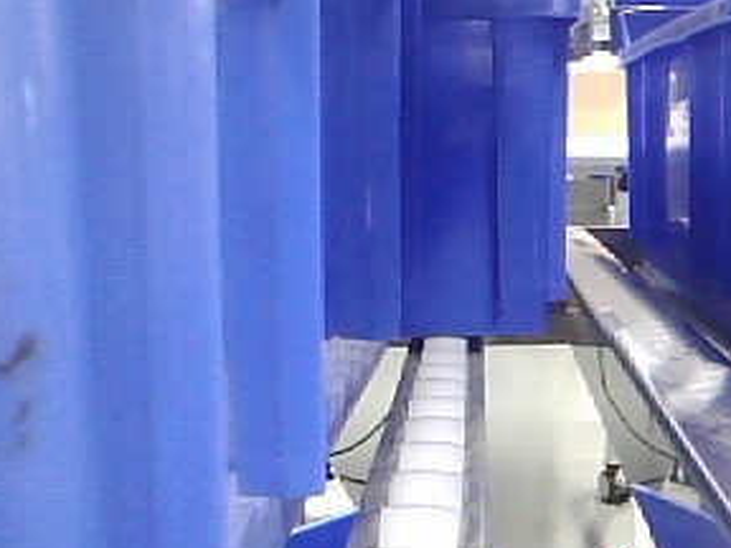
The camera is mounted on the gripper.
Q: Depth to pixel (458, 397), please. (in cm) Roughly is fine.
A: Pixel (458, 397) is at a depth of 54 cm.
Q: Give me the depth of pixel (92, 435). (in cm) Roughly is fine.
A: Along the camera's viewing axis, pixel (92, 435) is 20 cm out.
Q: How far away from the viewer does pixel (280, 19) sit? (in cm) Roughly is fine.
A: From the lens, pixel (280, 19) is about 29 cm away.
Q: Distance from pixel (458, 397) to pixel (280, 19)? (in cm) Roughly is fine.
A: A straight line from pixel (280, 19) to pixel (458, 397) would be 28 cm long.
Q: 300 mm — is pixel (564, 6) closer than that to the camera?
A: No.
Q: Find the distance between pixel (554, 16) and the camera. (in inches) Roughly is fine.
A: In camera coordinates, pixel (554, 16) has a depth of 24 in.
